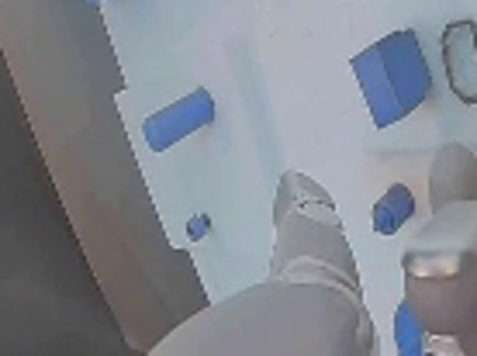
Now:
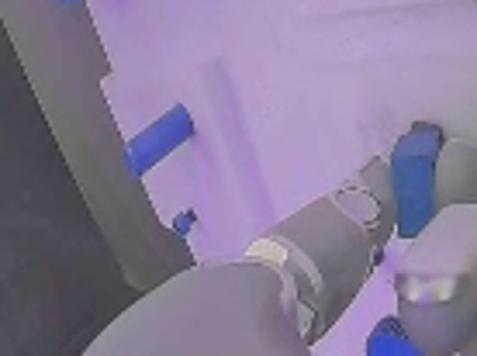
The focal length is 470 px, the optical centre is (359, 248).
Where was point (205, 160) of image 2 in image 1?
[224, 142]
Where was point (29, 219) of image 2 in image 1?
[27, 291]
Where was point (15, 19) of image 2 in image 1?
[23, 65]
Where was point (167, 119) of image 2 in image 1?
[187, 101]
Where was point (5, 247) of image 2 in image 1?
[1, 318]
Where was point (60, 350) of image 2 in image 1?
out of view
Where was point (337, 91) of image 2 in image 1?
[366, 21]
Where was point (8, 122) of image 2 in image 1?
[8, 191]
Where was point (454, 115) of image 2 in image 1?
out of view
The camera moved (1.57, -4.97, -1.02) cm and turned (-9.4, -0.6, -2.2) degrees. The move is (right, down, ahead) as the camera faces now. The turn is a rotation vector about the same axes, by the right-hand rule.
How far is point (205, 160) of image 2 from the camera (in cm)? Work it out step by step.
Match in image 1: (224, 142)
Lens distortion: too large to triangulate
Depth ≈ 25.0 cm
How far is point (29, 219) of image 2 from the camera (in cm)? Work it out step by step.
Match in image 1: (27, 291)
Lens distortion: too large to triangulate
Depth ≈ 98.3 cm
